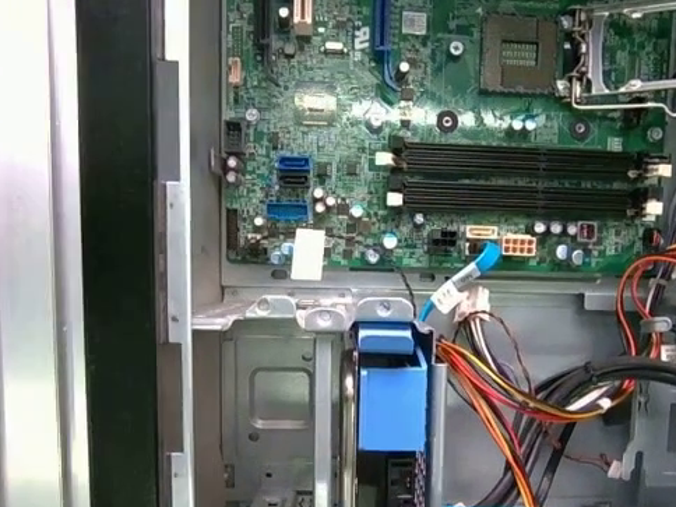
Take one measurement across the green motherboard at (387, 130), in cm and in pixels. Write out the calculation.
True size ≈ 24.4 cm
Edge pixels: (225, 130), (664, 130)
Size in pixels = 664 − 225 = 439 px
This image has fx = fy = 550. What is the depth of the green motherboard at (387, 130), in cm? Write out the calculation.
Depth = focal length × true size ÷ size in pixels = 550 × 24.4 ÷ 439 = 30.6 cm
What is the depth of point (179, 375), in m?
0.16
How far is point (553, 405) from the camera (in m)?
0.27
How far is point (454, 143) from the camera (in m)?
0.30
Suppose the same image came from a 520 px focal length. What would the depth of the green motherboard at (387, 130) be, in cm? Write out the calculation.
Depth = focal length × true size ÷ size in pixels = 520 × 24.4 ÷ 439 = 28.9 cm
